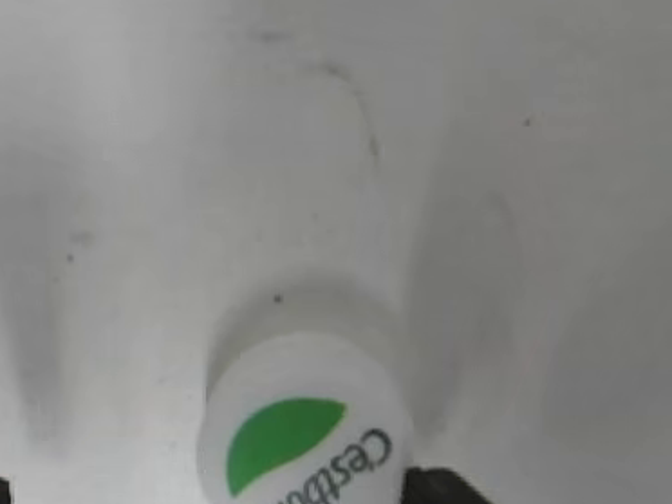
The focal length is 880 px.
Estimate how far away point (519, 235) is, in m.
0.12
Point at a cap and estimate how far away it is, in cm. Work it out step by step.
Pixel: (306, 443)
Edge pixels: (198, 437), (409, 453)
Size in pixels = √((409 - 198)² + (453 - 437)²) = 212 px
Actual size ≈ 2.8 cm
Distance = focal length × actual size / size in pixels = 880 × 2.8 / 212 = 11.6 cm
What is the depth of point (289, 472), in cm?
11.9
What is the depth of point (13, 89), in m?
0.12
